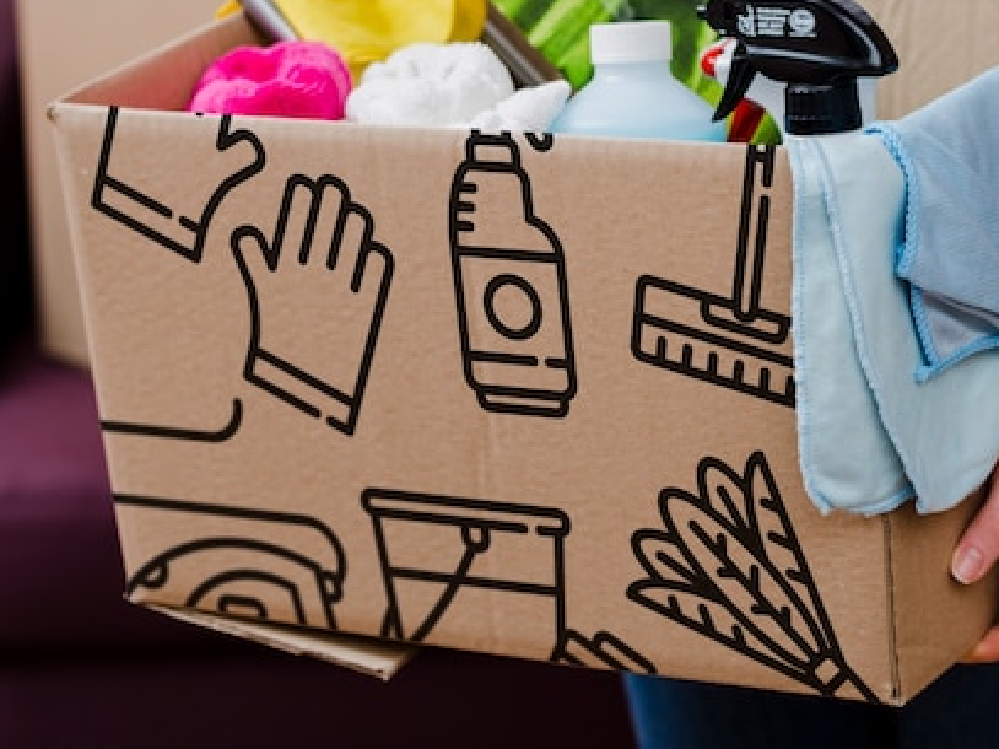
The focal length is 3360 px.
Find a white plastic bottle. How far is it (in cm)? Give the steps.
Location: (636, 89)
Opposite edges: (592, 69), (725, 131)
Size in the image = sqrt((725 - 592)**2 + (131 - 69)**2) = 147 px
True size ~ 6.7 cm
Depth = focal length * true size / size in the image = 3360 * 6.7 / 147 = 153.1 cm
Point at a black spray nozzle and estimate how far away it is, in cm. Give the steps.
Location: (801, 52)
Opposite edges: (700, 8), (884, 74)
Size in the image = sqrt((884 - 700)**2 + (74 - 8)**2) = 195 px
True size ~ 8.3 cm
Depth = focal length * true size / size in the image = 3360 * 8.3 / 195 = 143.0 cm
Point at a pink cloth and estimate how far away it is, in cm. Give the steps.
Location: (276, 82)
Opposite edges: (192, 92), (349, 77)
Size in the image = sqrt((349 - 192)**2 + (92 - 77)**2) = 158 px
True size ~ 7.4 cm
Depth = focal length * true size / size in the image = 3360 * 7.4 / 158 = 157.4 cm
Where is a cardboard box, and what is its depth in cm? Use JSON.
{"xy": [524, 369], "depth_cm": 147.8}
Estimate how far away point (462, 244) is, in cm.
146.6
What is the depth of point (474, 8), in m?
1.685
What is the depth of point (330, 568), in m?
1.547
